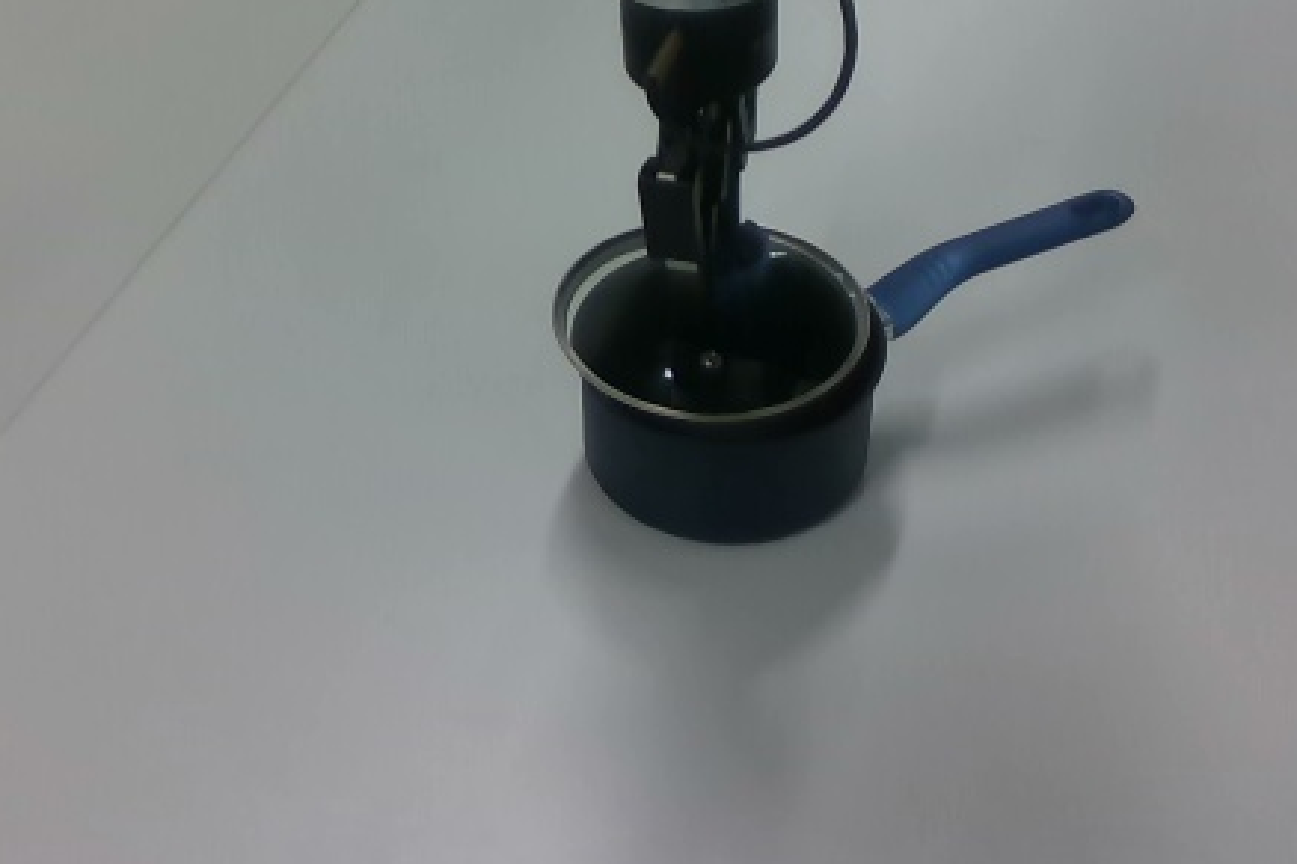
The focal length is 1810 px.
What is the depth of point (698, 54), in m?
0.834
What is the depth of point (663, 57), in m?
0.842
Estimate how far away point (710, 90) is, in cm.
84.6
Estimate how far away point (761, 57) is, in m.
0.848
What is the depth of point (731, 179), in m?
0.953
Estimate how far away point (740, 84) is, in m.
0.848
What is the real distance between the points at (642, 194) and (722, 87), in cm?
6.2
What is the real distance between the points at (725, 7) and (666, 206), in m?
0.097
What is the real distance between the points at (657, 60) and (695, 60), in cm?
1.9
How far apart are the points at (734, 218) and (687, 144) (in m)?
0.112
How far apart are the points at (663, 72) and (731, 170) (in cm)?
11.6
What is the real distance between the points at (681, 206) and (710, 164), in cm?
4.5
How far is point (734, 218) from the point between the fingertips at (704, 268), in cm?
3.2
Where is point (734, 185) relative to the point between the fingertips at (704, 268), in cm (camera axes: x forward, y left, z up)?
-0.4, -1.5, 4.4
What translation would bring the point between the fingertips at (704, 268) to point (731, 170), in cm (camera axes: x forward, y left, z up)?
-1.0, -1.3, 5.1
